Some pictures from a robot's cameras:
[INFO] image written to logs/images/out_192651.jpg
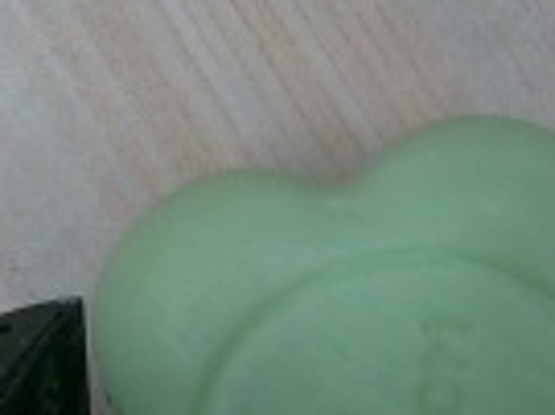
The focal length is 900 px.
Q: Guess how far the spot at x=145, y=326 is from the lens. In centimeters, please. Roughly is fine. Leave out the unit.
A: 8
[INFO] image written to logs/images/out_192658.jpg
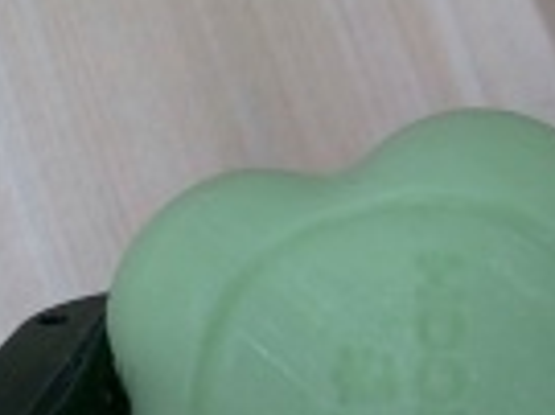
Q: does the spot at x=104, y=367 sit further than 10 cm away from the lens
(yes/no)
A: No.
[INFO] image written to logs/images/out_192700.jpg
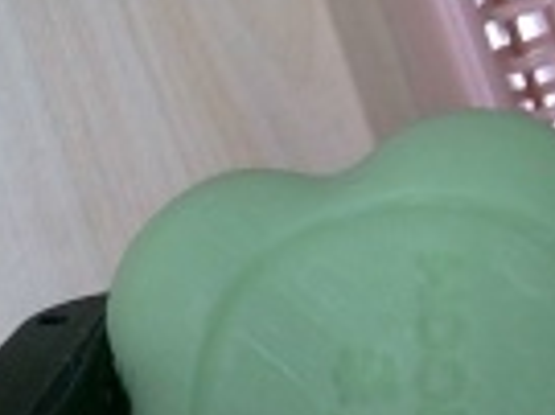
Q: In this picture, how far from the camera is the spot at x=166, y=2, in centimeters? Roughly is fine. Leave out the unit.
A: 18
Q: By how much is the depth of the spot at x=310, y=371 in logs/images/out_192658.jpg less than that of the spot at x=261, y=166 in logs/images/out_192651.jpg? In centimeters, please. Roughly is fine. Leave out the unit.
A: 4
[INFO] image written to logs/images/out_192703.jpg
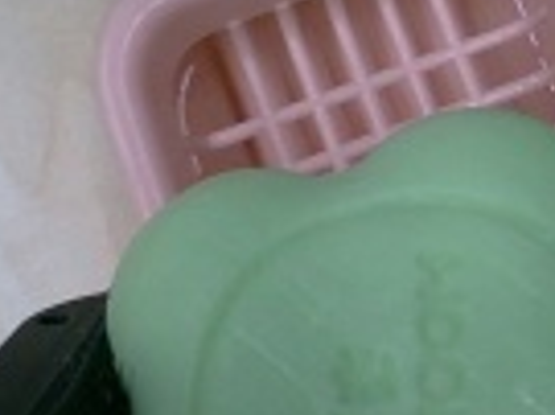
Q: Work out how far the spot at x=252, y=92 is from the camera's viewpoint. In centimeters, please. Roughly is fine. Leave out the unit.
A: 16
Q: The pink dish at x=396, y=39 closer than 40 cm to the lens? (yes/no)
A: Yes.
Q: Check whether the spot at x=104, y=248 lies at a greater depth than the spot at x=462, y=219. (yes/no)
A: Yes.
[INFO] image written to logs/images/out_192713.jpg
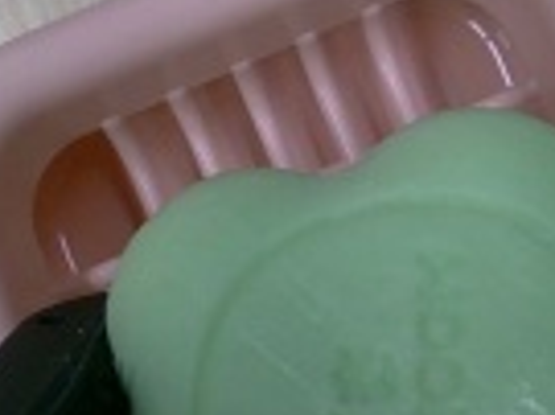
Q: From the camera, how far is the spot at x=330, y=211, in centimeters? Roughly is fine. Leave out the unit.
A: 8
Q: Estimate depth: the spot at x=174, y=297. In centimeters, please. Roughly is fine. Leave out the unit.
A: 8
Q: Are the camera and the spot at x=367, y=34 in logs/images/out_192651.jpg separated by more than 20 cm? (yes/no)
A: No.
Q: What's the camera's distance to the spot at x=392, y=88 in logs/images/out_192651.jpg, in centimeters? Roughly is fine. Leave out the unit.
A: 11
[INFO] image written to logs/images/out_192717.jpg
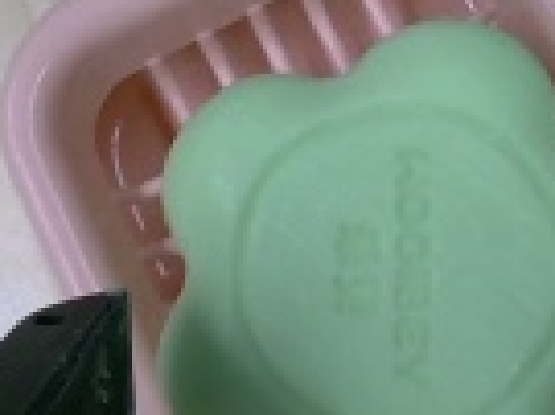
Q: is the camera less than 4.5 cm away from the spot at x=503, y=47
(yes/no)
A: No.
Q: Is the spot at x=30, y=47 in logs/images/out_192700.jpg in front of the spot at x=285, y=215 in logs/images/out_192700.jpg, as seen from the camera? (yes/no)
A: No.
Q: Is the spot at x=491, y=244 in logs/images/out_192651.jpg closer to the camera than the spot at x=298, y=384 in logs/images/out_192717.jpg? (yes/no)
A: Yes.
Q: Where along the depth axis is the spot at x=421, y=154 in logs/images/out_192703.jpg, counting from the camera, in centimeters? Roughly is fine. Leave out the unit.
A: 8
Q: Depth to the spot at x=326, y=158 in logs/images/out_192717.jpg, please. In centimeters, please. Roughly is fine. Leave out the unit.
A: 11
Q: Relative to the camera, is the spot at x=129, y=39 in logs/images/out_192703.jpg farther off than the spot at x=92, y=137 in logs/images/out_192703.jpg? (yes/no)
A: No.
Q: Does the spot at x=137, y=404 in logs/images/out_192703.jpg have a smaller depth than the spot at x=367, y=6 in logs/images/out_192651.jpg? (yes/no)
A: Yes.
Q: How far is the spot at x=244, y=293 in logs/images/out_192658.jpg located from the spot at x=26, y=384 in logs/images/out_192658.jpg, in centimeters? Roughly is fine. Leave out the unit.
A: 2
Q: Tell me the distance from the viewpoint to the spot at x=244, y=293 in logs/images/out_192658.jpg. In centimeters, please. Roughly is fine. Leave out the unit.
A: 7
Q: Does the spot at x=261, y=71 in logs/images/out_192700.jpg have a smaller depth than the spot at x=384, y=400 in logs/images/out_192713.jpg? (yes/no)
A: No.
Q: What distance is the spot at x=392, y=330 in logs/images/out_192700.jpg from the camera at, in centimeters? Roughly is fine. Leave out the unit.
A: 7
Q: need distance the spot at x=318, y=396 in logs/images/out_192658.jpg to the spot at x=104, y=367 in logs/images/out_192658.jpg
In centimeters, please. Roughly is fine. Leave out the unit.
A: 2
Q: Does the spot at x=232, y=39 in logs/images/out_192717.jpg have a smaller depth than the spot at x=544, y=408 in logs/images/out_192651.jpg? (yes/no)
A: No.
